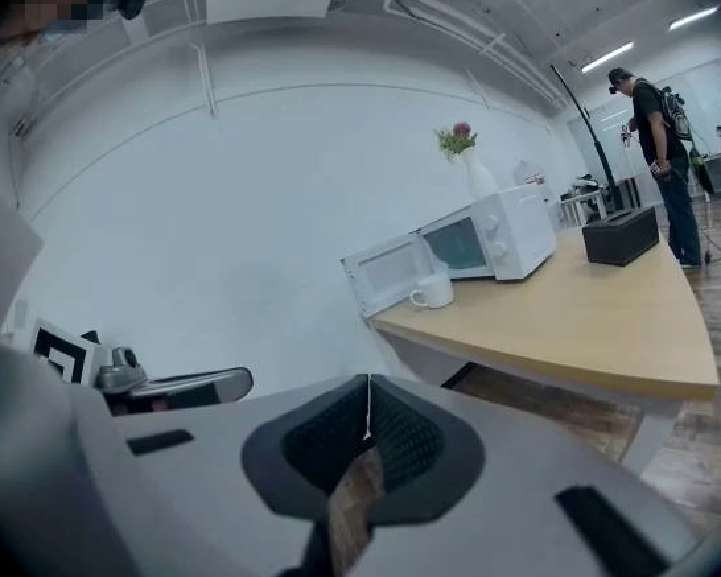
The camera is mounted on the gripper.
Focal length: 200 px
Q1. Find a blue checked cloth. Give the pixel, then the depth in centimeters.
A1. no blue checked cloth in this image

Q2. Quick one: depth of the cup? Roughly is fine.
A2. 57 cm

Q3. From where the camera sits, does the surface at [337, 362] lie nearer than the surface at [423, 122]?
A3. yep

